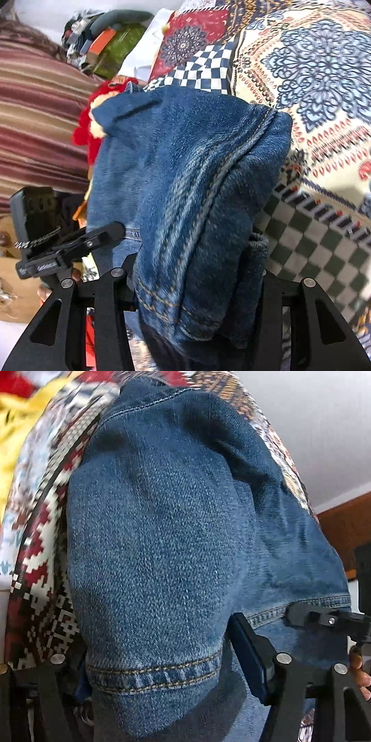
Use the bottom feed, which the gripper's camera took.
Input: Depth-wise, which is further back, the spot at (286, 432) or the spot at (192, 633)?
Output: spot at (286, 432)
Input: Depth estimate for the blue denim garment at (170, 535), please. Use mm. A rough figure will do. Digits only.
Output: 82
Input: What depth does the camera see the spot at (246, 650) at? Use mm. A rough figure will do. Digits only.
Output: 86
Input: Depth reading at the spot at (116, 612)? Use mm. A rough figure will do. Digits only.
Output: 72
Input: What depth does the camera see the spot at (87, 666) at? Use mm. A rough figure will do. Digits only.
Output: 70
